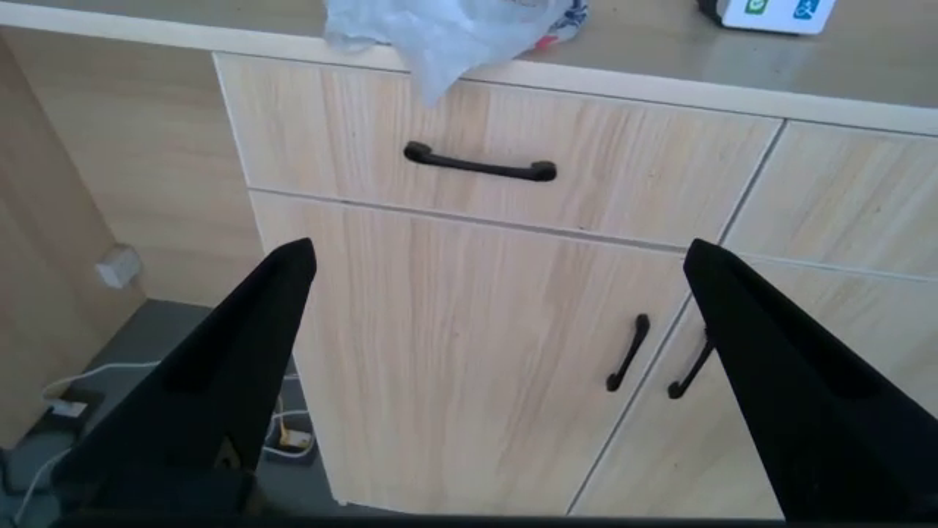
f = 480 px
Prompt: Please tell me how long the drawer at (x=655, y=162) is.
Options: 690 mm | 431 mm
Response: 431 mm

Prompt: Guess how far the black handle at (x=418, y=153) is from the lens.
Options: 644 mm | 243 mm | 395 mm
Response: 395 mm

